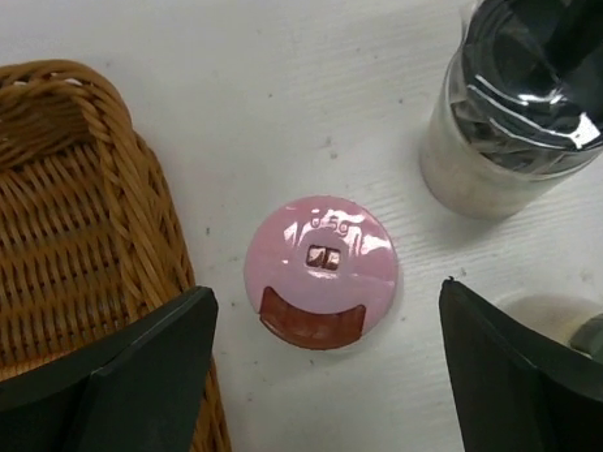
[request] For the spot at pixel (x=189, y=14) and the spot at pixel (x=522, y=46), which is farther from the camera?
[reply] The spot at pixel (x=189, y=14)
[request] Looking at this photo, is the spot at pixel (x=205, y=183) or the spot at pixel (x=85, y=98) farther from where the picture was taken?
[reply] The spot at pixel (x=205, y=183)
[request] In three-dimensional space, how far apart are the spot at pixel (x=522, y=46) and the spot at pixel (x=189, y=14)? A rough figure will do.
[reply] Approx. 20 cm
